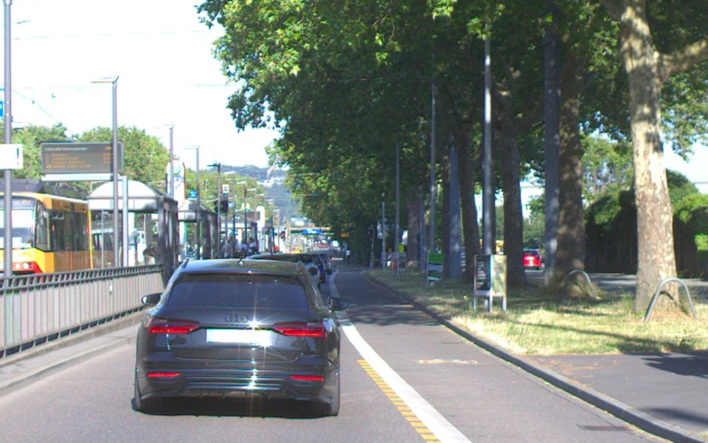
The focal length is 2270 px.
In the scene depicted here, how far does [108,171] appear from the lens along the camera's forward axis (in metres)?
46.2

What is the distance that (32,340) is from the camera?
27.6 m

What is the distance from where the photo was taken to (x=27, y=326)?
27.3 m

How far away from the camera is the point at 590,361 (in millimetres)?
29132

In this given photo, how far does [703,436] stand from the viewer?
61.2ft

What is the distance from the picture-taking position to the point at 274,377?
19.4 metres

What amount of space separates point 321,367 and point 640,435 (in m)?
2.79

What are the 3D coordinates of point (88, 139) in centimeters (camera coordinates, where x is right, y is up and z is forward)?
(-540, 166, 4603)

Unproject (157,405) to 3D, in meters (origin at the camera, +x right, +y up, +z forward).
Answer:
(-1.74, -1.61, 19.93)

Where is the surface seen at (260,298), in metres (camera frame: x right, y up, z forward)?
(-0.81, -0.66, 19.63)

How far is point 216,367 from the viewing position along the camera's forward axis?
19507 mm

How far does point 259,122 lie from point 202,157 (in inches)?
148

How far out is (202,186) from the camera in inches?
2522

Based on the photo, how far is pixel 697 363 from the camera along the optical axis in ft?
90.7

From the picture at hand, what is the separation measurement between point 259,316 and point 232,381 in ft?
1.95

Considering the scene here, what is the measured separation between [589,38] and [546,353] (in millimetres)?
24364

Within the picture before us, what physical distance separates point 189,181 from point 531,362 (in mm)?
34412
